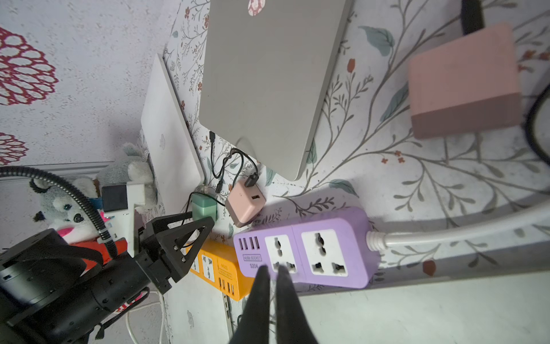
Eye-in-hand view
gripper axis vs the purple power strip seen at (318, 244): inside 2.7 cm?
No.

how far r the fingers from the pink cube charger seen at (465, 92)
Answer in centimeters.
13.0 cm.

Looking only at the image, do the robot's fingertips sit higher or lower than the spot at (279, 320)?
Higher.

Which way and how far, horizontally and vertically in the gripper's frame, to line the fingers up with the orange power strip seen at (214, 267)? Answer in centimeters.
8.7 cm left, 16.2 cm down.

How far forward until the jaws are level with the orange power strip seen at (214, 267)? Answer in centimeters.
13.1 cm.

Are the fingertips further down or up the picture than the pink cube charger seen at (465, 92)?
Down.

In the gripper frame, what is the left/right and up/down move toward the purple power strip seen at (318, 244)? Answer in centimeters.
3.7 cm right, 3.7 cm down.

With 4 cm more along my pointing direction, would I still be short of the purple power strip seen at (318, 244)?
Yes.

